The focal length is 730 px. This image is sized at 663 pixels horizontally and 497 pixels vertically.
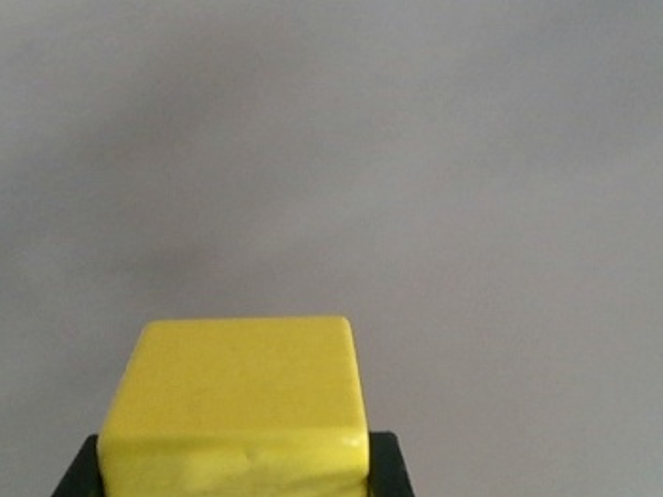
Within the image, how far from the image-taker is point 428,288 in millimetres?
338

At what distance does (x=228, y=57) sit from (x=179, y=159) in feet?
0.16

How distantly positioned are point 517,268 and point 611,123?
0.247 ft

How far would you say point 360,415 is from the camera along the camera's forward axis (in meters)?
0.14

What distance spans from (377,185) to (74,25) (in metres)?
0.14

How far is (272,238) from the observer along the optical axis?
0.32 meters

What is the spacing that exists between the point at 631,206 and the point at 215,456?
0.26 m

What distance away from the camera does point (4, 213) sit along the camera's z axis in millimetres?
304

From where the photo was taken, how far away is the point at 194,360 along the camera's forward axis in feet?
0.52

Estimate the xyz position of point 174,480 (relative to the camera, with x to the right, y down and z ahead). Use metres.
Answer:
(-0.029, 0.042, 0.134)

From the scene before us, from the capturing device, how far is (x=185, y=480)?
13.4 cm

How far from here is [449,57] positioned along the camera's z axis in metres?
0.30

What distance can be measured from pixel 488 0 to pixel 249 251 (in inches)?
5.70

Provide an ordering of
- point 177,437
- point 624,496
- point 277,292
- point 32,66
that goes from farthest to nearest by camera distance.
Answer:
point 624,496 → point 277,292 → point 32,66 → point 177,437

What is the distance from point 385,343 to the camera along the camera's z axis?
13.70 inches

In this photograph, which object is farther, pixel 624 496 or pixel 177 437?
pixel 624 496

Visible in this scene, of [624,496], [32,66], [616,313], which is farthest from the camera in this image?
[624,496]

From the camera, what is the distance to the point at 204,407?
142mm

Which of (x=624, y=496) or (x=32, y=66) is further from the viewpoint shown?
(x=624, y=496)

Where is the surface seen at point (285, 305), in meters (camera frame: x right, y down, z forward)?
(-0.021, 0.026, 0.335)

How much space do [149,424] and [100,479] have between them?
16 millimetres

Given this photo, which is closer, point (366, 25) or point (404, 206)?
point (366, 25)

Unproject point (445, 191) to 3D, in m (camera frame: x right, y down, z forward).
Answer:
(0.049, -0.025, 0.320)
